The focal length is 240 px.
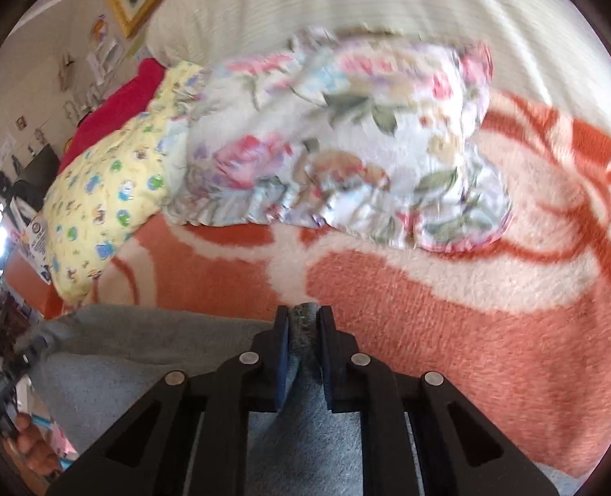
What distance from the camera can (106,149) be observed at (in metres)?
0.32

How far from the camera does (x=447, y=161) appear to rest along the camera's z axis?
0.17 metres

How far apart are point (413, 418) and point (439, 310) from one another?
0.11 m

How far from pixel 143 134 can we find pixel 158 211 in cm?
13.5

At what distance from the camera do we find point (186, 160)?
30.0 cm

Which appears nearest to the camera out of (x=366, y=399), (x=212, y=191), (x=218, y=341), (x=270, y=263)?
(x=366, y=399)

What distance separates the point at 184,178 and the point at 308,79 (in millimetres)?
218

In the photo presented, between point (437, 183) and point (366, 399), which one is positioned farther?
point (437, 183)

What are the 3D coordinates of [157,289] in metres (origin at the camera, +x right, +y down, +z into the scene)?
(-0.187, 0.053, 0.263)

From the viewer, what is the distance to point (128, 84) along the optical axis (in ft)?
1.24

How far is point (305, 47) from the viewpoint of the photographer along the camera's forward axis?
0.832ft

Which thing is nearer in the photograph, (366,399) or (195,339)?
(366,399)

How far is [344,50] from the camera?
0.687ft

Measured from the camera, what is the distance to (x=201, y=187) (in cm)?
30.2

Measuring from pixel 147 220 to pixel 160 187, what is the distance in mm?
61

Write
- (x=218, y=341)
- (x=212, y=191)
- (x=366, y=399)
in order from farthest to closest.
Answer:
(x=212, y=191) > (x=218, y=341) > (x=366, y=399)

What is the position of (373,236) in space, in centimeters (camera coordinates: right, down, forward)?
(5.7, -0.9, 19.8)

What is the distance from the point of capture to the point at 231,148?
0.25 m

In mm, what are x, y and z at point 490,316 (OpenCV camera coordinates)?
(134, 49, 133)

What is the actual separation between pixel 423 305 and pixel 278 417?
4.79 inches

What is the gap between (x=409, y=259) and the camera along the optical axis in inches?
7.00

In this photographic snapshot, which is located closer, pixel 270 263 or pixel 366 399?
pixel 366 399

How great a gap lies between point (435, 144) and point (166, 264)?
330 mm
